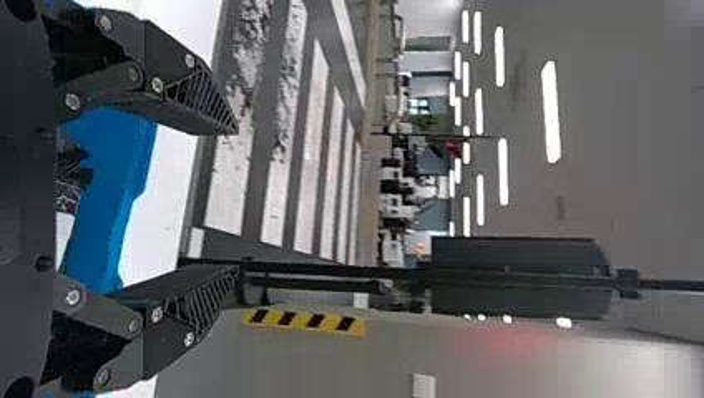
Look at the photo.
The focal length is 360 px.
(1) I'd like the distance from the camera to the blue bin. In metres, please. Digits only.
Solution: 0.34
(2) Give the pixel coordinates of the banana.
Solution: Not found.
